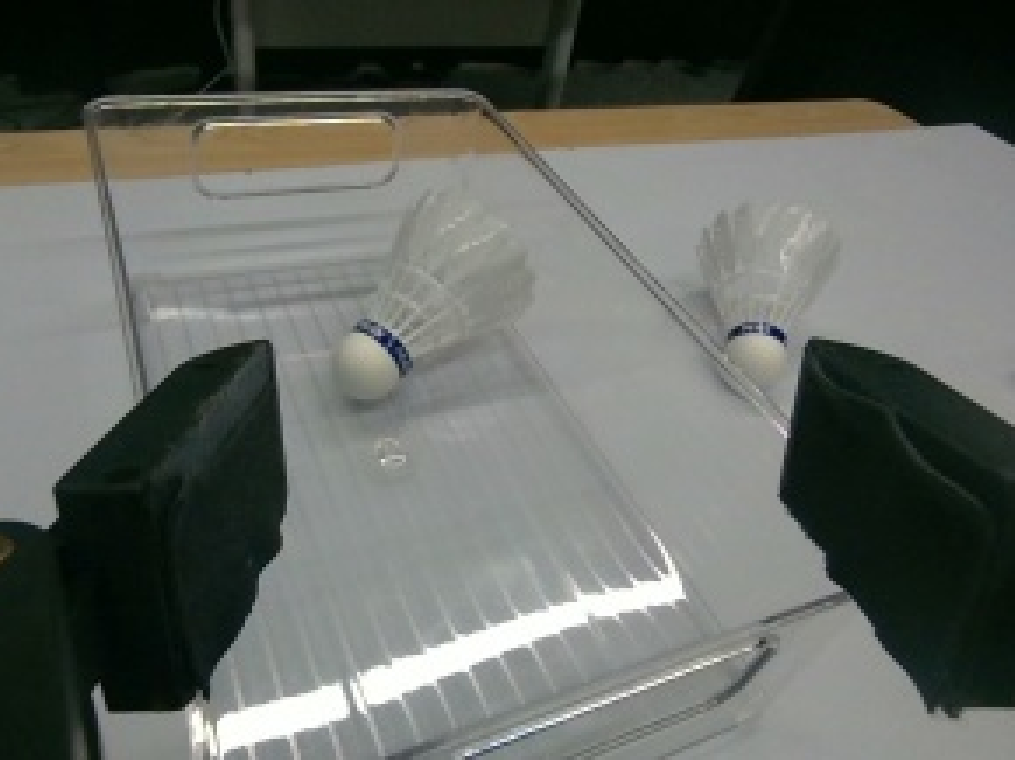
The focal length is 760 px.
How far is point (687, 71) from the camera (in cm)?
245.1
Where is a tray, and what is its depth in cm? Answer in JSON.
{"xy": [516, 632], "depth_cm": 22.7}
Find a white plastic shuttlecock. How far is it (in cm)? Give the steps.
Pixel: (768, 243)
Edges: (702, 258), (803, 307)
Apparent size = √((803 - 702)² + (307 - 258)²) = 112 px
Real size ≈ 5.1 cm
Distance from the camera = focal length × real size / apparent size = 760 × 5.1 / 112 = 34.6 cm
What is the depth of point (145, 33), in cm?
158.6
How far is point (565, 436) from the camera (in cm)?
29.3
